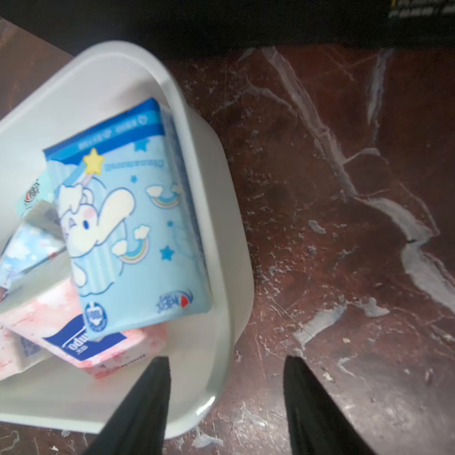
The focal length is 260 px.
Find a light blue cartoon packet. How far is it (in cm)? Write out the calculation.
Location: (116, 171)
Edges: (104, 121), (154, 323)
Size in pixels = √((154 − 104)² + (323 − 121)²) = 208 px
Actual size ≈ 7.0 cm
Depth = focal length × actual size ÷ size in pixels = 260 × 7.0 ÷ 208 = 8.8 cm
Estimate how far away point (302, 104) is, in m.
0.141
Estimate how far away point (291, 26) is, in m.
0.120
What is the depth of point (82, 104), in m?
0.142
